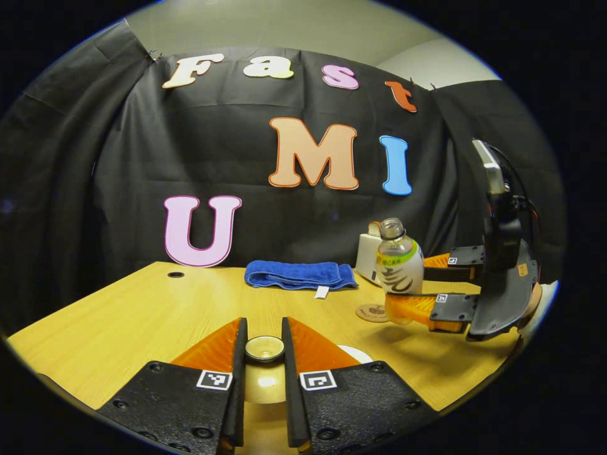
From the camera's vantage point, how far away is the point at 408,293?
0.22 metres

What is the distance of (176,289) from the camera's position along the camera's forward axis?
1.363ft

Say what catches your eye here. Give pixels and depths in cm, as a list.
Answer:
- bottle [398, 265]: 21.5 cm
- wooden table [147, 316]: 25.4 cm
- round coaster [372, 312]: 40.3 cm
- teacup lid [265, 348]: 10.6 cm
- folded blue towel [301, 275]: 60.2 cm

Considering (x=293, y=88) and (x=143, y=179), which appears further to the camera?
(x=293, y=88)

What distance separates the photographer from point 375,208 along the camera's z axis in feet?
2.87

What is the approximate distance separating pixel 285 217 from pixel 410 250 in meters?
0.60

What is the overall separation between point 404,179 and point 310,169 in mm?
488

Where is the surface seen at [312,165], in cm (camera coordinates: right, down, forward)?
(4.0, -27.1, 75.6)

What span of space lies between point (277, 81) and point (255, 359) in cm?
105.6

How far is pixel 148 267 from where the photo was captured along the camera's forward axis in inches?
21.22

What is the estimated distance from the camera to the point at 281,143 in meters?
0.71

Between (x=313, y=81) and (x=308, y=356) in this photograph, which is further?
(x=313, y=81)

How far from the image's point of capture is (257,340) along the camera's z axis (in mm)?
111

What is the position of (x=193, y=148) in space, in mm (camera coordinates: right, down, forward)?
(-439, -385, 694)

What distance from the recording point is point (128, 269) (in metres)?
0.59

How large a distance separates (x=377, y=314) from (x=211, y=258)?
596 mm

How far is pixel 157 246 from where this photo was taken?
0.67m

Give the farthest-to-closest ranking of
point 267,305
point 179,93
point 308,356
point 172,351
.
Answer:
point 179,93 → point 267,305 → point 172,351 → point 308,356
